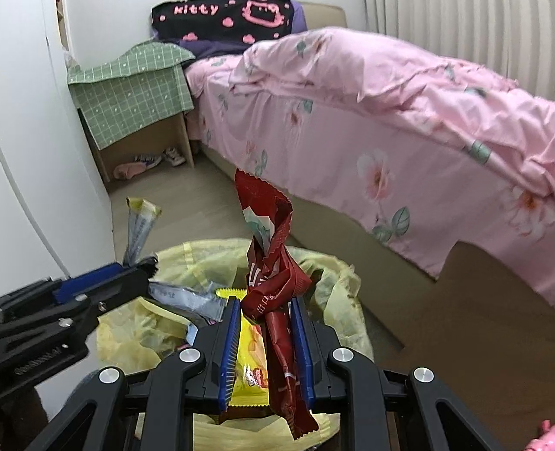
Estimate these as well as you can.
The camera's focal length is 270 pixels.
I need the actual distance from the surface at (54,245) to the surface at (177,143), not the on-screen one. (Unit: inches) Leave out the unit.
55.1
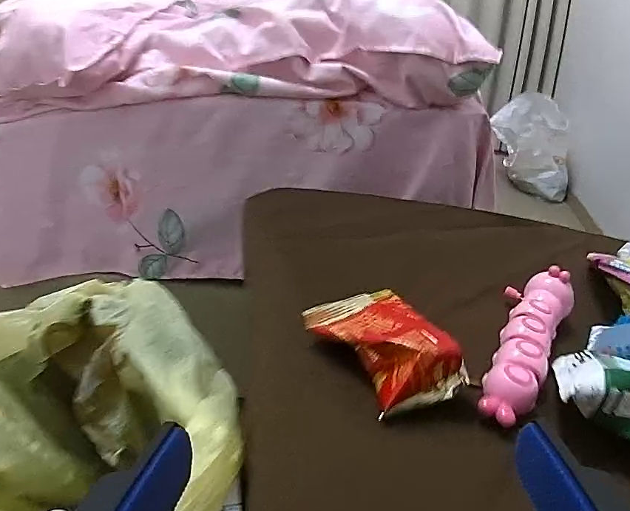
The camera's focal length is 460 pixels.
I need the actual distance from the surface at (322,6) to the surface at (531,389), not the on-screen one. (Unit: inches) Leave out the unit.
18.9
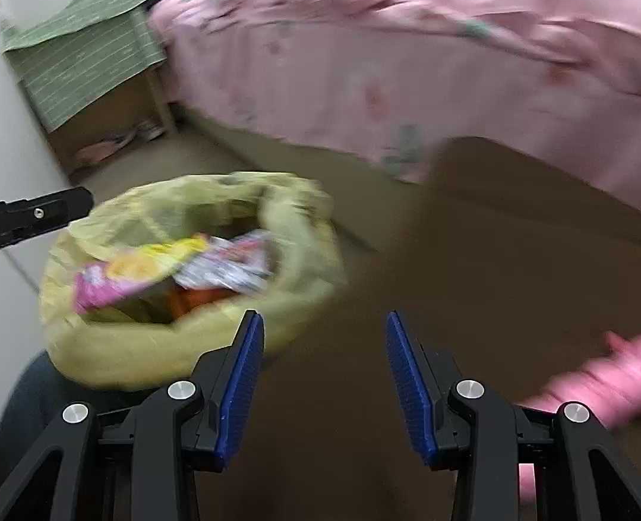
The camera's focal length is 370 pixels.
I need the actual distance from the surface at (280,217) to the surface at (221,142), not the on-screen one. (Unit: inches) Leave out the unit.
48.8
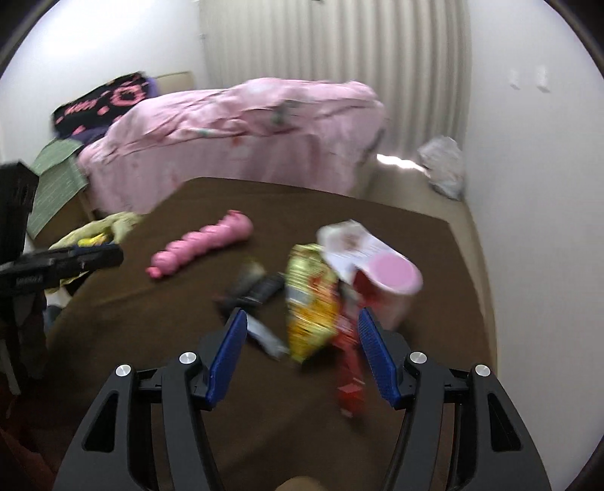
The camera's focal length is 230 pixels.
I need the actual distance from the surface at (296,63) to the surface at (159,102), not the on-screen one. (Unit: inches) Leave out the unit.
72.1
